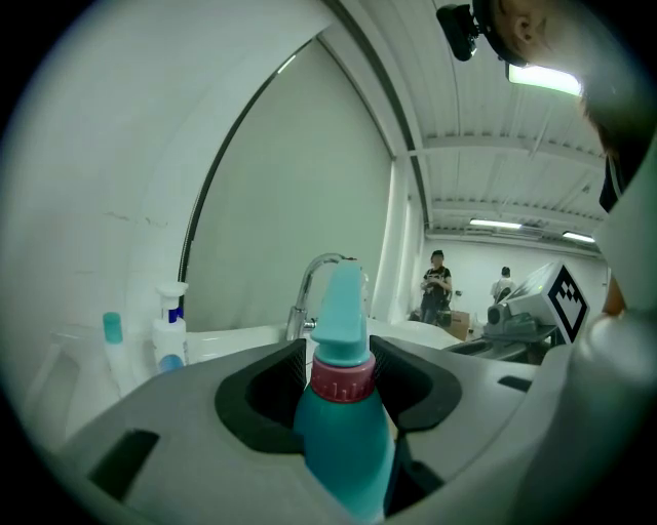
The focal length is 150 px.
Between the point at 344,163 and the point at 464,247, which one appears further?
the point at 464,247

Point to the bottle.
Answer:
(344, 432)

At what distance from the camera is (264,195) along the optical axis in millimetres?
523

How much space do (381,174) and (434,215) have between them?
2.905 m

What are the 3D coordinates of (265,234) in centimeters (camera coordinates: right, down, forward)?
(-24.8, -10.5, 55.2)

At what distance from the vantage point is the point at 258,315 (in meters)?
0.561

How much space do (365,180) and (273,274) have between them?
1.044 meters

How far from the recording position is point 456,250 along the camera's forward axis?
3760 mm

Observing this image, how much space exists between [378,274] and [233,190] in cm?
148.8

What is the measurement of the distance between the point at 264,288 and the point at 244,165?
457 millimetres

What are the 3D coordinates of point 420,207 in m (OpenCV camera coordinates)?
(1.885, -1.156, 2.927)

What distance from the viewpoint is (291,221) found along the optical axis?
641 mm

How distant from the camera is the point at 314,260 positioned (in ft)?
1.230

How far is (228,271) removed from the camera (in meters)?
0.456

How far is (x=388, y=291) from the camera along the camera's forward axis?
1545 mm

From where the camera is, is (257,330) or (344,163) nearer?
(257,330)

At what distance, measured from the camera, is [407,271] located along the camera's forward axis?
252.7 cm

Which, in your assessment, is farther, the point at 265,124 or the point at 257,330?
the point at 265,124
